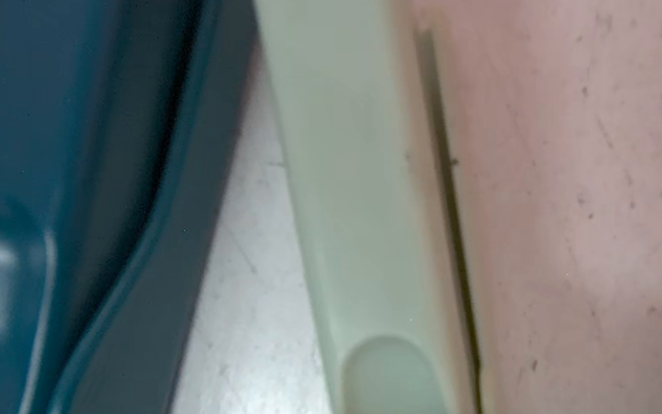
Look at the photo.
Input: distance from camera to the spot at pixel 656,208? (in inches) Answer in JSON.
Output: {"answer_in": 3.6}
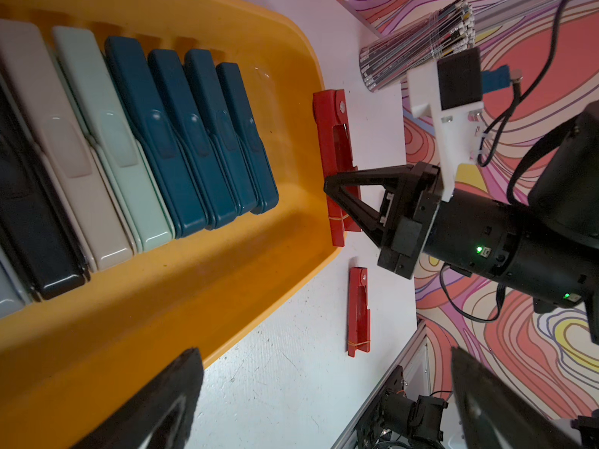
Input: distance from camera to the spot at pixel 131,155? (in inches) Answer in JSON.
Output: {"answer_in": 7.5}
